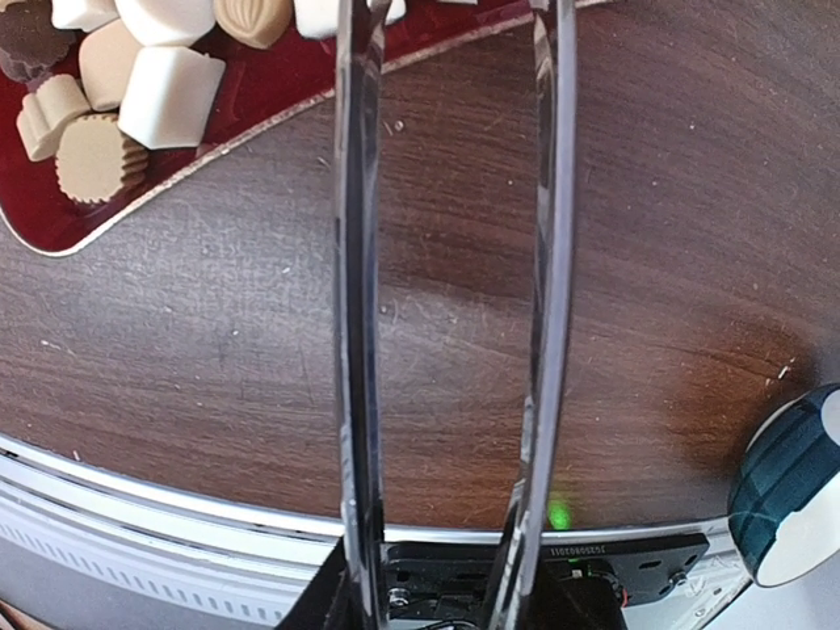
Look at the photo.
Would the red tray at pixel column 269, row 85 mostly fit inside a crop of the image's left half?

Yes.

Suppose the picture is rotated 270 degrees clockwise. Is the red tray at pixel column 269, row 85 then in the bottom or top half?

Bottom.

